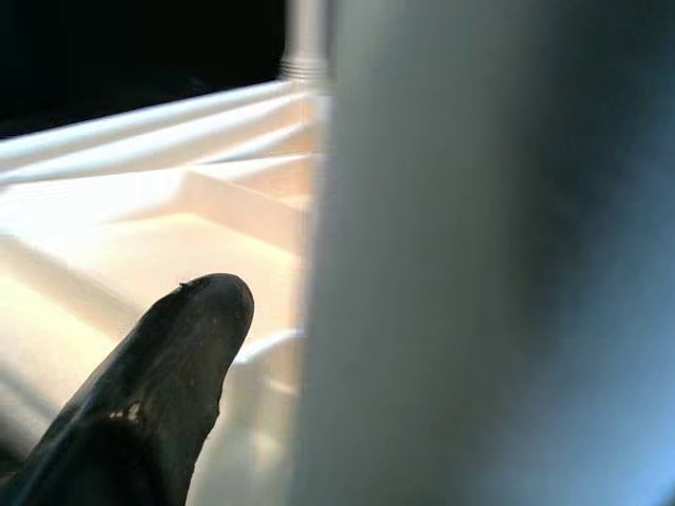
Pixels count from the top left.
the spot at pixel x=194, y=164 depth (from camera) (cm) ... 37.4
3D distance between the spot at pixel x=634, y=323 and the spot at pixel x=20, y=173 (cm) ... 36.1
closer one (the spot at pixel x=634, y=323, the spot at pixel x=595, y=113) ... spot at pixel x=634, y=323
depth separation the spot at pixel x=595, y=386 to the spot at pixel x=20, y=173 (cm) ... 21.4
depth reading for the spot at pixel x=528, y=298 (cm) ... 9.5
